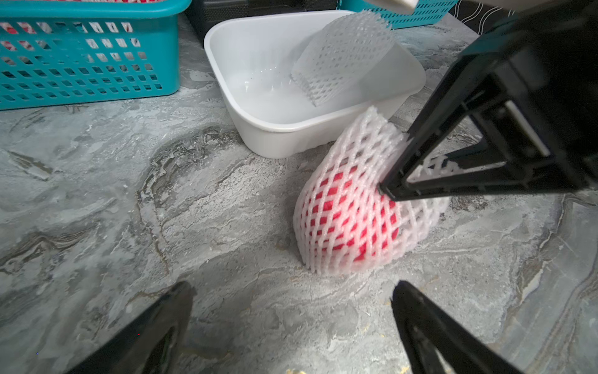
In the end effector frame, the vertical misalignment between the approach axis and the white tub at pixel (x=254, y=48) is 10.4 cm up.
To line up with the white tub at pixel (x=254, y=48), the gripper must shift left.
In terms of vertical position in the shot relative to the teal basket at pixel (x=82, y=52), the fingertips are further down.
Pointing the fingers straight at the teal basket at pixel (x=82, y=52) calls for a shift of 18.7 cm to the left and 9.7 cm up.
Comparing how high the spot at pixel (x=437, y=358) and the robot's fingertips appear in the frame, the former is lower.
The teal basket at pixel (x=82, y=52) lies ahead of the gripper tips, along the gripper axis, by 14.7 cm.
